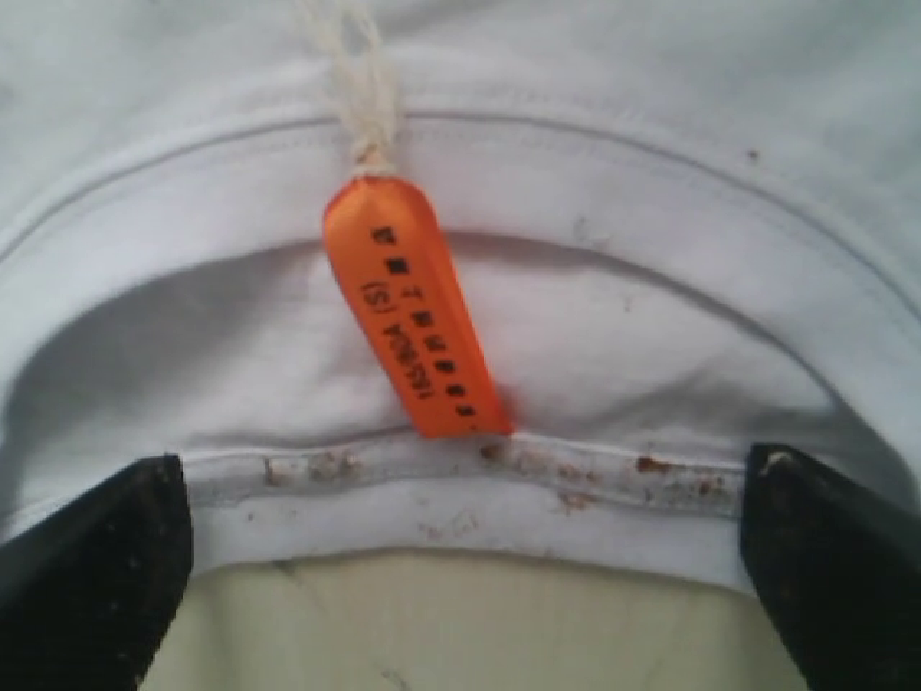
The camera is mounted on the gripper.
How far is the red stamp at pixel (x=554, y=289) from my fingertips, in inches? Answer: I can't see the red stamp here.
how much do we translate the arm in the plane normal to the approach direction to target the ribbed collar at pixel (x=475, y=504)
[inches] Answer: 0.1 inches right, 0.3 inches down
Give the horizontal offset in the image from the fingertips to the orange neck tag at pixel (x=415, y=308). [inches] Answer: 0.3 inches left
